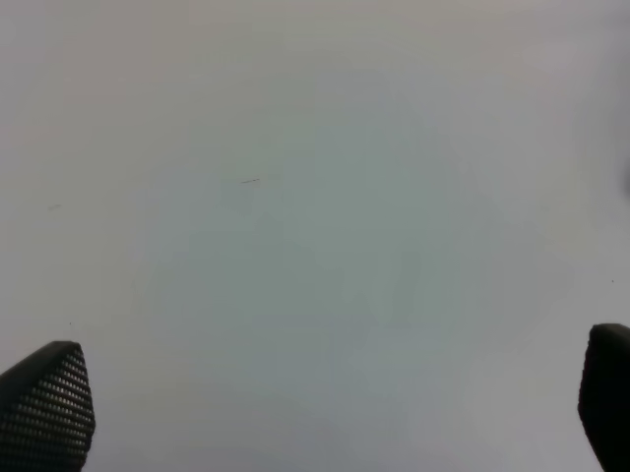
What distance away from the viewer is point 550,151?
467 millimetres

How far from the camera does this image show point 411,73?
0.514 meters

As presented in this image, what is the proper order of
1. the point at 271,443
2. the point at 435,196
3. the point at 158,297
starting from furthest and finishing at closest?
the point at 435,196, the point at 158,297, the point at 271,443

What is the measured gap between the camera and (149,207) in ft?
1.433

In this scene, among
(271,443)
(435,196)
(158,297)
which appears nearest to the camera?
(271,443)

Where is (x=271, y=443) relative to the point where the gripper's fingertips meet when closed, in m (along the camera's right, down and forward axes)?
(-0.030, 0.091, 0.226)

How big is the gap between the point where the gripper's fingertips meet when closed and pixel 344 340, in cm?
26.4

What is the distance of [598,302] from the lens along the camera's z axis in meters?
0.397

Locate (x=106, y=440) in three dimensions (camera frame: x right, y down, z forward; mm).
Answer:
(-121, 117, 348)

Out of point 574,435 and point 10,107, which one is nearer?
point 574,435

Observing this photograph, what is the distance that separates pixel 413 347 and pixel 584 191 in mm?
183

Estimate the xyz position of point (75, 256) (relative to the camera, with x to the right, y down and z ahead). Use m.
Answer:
(-0.166, 0.013, 0.415)

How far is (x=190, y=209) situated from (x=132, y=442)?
0.539ft

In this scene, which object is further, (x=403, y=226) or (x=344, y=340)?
(x=403, y=226)

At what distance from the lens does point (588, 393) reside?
11.9 cm

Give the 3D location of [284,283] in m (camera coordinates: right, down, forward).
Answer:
(-0.022, 0.031, 0.403)

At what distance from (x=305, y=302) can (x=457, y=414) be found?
0.116 meters

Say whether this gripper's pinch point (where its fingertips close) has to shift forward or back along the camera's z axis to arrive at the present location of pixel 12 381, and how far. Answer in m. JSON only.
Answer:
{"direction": "back", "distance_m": 0.022}

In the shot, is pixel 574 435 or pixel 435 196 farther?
pixel 435 196

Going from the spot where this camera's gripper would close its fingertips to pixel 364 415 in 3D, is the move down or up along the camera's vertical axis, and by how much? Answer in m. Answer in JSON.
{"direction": "down", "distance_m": 0.077}

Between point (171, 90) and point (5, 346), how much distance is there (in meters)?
0.238

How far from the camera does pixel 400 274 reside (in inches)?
16.03

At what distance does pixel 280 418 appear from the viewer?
35.4 cm

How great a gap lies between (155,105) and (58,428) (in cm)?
42.0

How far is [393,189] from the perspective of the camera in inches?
17.59

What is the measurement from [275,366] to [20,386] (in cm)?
28.1

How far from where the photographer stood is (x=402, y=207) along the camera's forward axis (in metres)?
0.438
